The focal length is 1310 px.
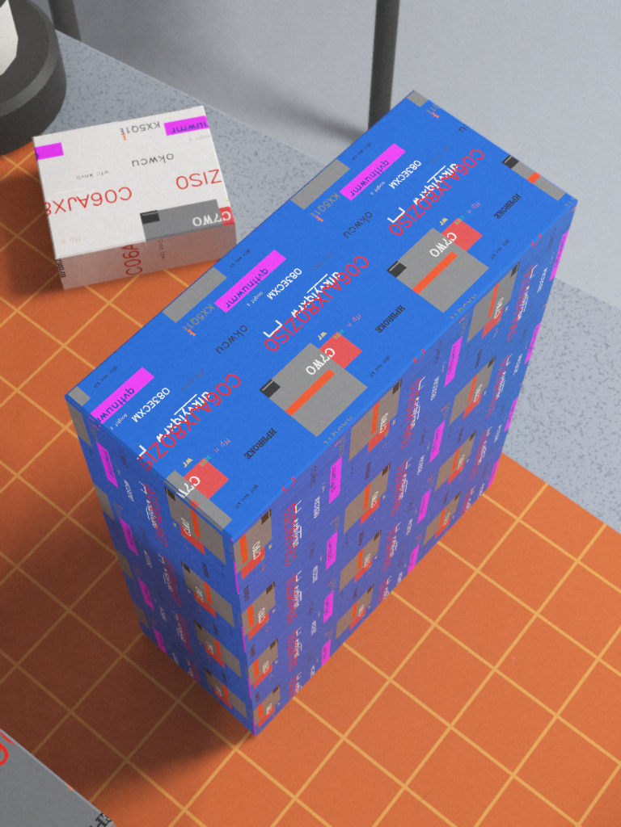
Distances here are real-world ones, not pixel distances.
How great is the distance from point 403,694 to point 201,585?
0.16 meters

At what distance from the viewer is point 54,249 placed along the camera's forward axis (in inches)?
24.34

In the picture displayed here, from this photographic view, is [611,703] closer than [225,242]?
Yes

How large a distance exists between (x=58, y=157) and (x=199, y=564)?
12.32 inches

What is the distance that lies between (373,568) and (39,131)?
1.029ft

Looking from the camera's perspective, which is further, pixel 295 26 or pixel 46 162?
pixel 295 26

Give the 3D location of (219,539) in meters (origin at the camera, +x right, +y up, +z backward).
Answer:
(-0.025, -0.035, -0.362)

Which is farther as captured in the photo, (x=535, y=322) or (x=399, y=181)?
(x=535, y=322)

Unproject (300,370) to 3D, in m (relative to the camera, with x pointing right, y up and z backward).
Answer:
(-0.003, 0.012, -0.377)

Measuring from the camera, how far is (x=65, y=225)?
624 mm

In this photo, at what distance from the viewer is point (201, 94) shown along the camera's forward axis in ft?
5.97

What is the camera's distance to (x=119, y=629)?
1.833 feet

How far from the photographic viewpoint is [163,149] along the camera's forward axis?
0.65 meters

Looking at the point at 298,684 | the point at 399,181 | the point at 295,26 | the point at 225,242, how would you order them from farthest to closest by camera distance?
1. the point at 295,26
2. the point at 225,242
3. the point at 298,684
4. the point at 399,181

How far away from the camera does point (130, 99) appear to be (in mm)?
698

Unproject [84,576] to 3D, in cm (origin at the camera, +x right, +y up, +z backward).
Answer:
(-9.8, -7.1, -57.0)

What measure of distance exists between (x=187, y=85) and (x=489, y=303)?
150.4 cm

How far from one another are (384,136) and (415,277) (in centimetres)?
5.5

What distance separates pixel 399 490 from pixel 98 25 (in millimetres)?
1569

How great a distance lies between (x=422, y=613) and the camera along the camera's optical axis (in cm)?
56.3

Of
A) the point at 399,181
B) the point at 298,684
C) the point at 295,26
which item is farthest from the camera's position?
the point at 295,26

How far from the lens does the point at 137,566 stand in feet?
1.54

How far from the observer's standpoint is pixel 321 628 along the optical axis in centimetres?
50.5
